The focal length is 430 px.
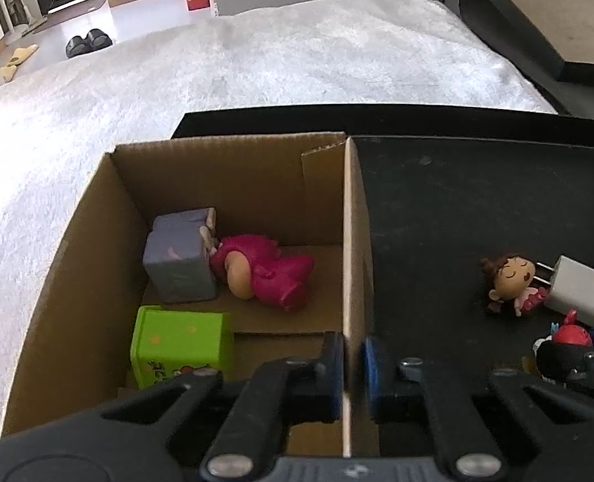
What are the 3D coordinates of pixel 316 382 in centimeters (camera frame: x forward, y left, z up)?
(10.3, -0.4, -3.6)

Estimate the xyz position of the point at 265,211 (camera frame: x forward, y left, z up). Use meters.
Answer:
(0.267, 0.020, 0.018)

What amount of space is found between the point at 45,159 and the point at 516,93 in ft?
1.783

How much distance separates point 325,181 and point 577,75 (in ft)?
1.435

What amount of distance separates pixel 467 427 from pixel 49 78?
0.769 meters

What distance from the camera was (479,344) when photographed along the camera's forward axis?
0.781 feet

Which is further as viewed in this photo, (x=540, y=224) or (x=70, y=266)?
(x=540, y=224)

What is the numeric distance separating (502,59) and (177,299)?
17.84 inches

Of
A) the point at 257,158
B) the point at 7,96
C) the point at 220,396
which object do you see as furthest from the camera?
the point at 7,96

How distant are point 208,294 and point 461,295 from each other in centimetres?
16.4

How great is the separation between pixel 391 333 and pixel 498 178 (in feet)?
0.548

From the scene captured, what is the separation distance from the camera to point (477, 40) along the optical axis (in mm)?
489

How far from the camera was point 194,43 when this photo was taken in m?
0.577

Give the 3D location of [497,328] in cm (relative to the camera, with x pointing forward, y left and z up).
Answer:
(24.3, -12.6, -5.6)

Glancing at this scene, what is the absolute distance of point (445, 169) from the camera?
0.329 m

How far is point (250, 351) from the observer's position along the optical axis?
9.73 inches

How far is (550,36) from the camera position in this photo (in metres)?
0.499

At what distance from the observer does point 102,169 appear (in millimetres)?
235

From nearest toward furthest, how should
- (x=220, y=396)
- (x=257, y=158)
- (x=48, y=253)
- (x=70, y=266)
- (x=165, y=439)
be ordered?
1. (x=165, y=439)
2. (x=220, y=396)
3. (x=70, y=266)
4. (x=257, y=158)
5. (x=48, y=253)

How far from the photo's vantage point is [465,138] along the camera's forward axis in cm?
34.8

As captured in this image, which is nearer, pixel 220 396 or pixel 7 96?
pixel 220 396

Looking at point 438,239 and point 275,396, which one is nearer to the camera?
point 275,396

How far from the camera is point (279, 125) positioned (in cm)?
36.8
